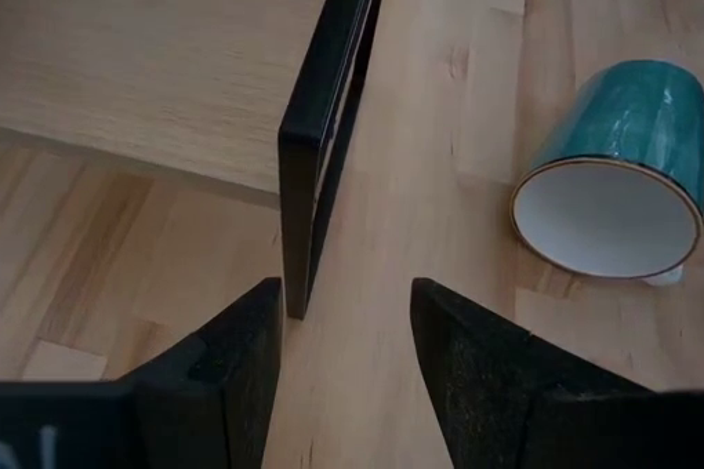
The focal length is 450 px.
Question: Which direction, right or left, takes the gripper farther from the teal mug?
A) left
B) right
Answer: A

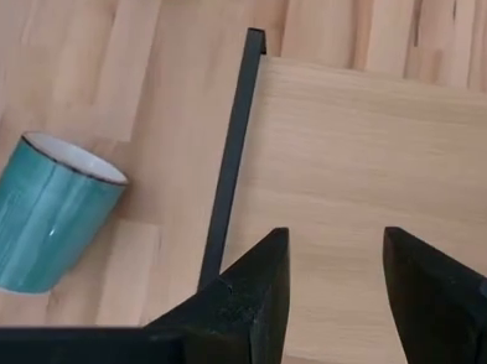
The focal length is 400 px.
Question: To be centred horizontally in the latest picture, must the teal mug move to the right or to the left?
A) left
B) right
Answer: B

